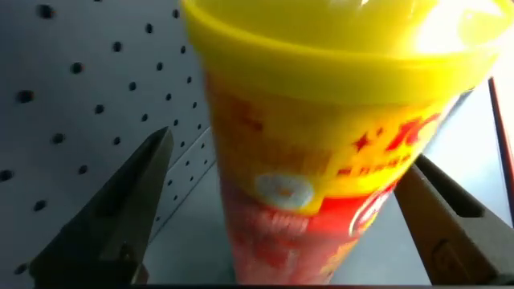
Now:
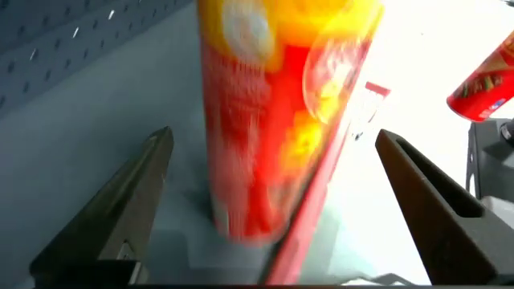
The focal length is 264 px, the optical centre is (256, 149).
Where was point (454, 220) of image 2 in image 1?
on the gripper
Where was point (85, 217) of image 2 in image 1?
on the gripper
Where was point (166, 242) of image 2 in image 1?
out of view
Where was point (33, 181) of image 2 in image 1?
out of view
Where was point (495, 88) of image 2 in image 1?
out of view
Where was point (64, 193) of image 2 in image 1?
out of view
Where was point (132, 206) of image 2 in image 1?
on the gripper
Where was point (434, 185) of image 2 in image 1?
on the gripper
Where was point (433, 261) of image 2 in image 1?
on the gripper
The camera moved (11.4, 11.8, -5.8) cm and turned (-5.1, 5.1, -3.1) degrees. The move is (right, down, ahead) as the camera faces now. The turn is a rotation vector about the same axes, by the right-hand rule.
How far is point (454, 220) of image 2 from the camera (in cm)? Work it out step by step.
Match in image 1: it moves with the camera, so can't triangulate
Depth by eye ≈ 7.9 cm
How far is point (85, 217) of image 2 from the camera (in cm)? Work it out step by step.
Match in image 1: it moves with the camera, so can't triangulate
Depth by eye ≈ 7.5 cm
